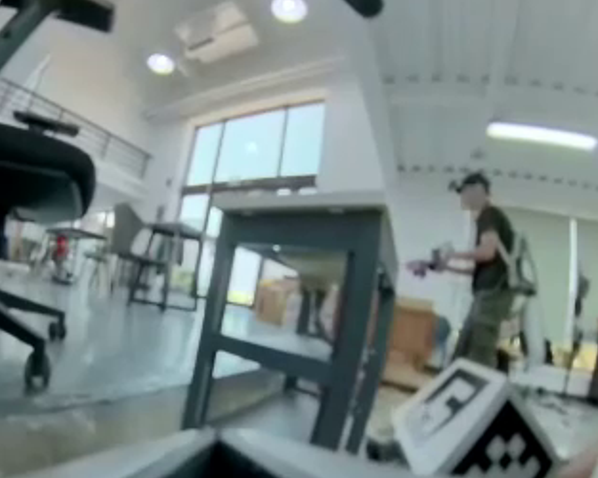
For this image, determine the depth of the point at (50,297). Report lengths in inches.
Estimated at 55.7 in.

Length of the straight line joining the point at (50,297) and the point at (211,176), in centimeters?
It's about 502.1 cm.

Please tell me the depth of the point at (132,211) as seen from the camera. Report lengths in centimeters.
It's roughly 189.7 cm from the lens.

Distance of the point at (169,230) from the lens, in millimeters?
It's roughly 2295 mm from the lens.

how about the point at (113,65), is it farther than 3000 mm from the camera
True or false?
True

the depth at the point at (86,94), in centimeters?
Its depth is about 495.3 cm.

